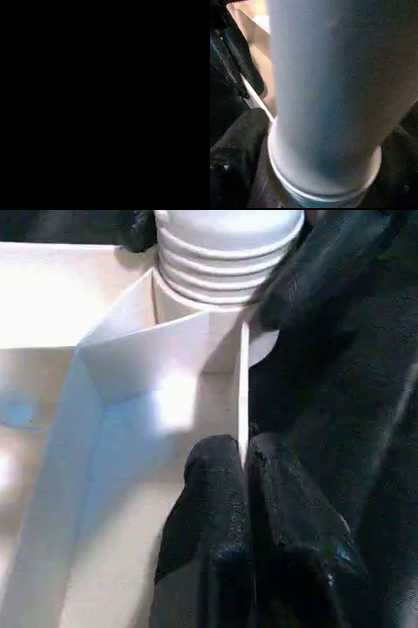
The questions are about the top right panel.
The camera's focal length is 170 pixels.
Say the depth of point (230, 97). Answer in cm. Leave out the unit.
17.7

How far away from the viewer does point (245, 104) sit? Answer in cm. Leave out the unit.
17.2

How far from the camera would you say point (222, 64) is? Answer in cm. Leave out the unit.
15.9

